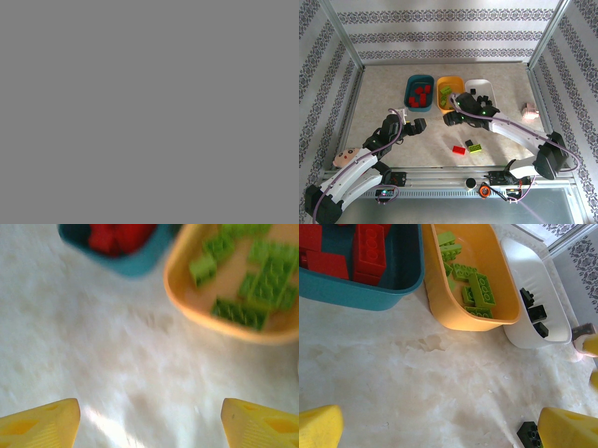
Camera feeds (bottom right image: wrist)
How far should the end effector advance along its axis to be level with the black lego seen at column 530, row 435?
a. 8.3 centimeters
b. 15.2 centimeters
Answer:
b. 15.2 centimeters
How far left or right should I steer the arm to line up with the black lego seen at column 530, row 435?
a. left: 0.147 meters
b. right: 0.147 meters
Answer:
b. right: 0.147 meters
